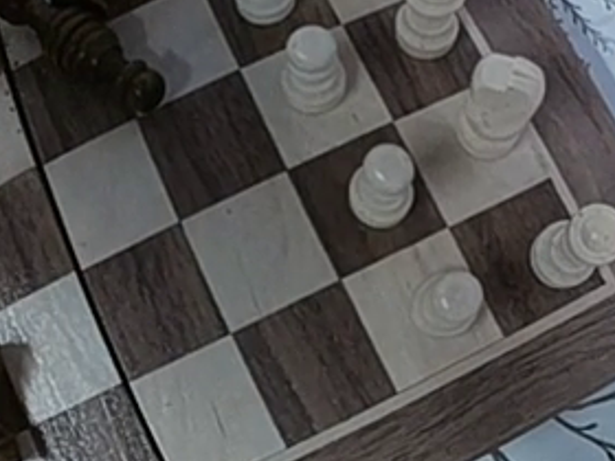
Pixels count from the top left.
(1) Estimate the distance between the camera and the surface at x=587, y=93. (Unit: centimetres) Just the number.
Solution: 18.8
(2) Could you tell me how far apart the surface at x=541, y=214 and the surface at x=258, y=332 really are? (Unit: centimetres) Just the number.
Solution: 7.6
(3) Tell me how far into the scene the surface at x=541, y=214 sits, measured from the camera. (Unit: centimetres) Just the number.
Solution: 18.2
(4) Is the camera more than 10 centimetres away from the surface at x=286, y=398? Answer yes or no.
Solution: yes
